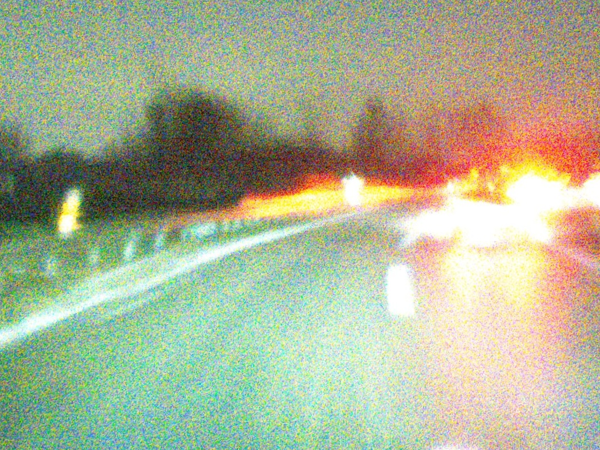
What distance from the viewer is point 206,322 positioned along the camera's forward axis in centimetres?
1040

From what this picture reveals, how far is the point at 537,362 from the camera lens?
8343mm

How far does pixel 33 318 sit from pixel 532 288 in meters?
7.98

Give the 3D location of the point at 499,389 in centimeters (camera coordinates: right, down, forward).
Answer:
(156, 123, 721)

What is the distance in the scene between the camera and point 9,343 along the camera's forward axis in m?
8.74

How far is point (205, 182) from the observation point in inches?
1494

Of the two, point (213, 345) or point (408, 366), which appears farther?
point (213, 345)

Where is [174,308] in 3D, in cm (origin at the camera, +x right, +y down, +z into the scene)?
(-153, 97, 1136)

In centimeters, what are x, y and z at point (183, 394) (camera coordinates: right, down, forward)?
(-86, 120, 692)

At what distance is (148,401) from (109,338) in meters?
2.62

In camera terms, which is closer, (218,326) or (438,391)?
(438,391)

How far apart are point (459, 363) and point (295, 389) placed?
1.83m

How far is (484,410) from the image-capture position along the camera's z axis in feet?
21.6

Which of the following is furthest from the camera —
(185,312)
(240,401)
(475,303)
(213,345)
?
(475,303)

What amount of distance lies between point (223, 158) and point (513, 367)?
30621 mm

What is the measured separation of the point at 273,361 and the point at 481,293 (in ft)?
19.5

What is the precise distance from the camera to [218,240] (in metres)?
22.3

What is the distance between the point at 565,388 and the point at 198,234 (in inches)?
666

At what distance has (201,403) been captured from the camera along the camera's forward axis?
6601 millimetres

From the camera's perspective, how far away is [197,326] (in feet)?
33.1

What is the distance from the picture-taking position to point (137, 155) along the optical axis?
45.9 metres

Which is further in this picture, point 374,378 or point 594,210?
point 594,210

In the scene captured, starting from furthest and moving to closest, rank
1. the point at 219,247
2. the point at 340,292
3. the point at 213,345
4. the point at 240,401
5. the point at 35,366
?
1. the point at 219,247
2. the point at 340,292
3. the point at 213,345
4. the point at 35,366
5. the point at 240,401
